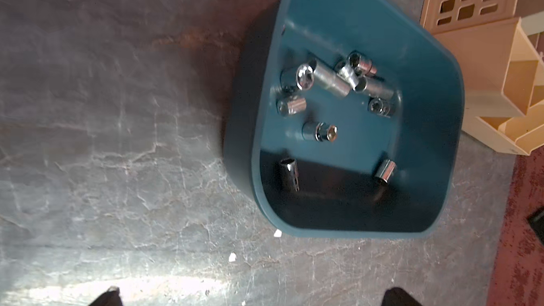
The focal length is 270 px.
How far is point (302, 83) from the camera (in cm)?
21.7
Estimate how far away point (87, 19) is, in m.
0.16
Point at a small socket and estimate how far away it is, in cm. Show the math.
Location: (318, 131)
Edges: (302, 131), (336, 132)
Size in the image = √((336 - 302)² + (132 - 131)²) = 34 px
Actual size ≈ 3.0 cm
Distance from the camera = focal length × actual size / size in the image = 270 × 3.0 / 34 = 23.8 cm
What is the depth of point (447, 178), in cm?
27.6
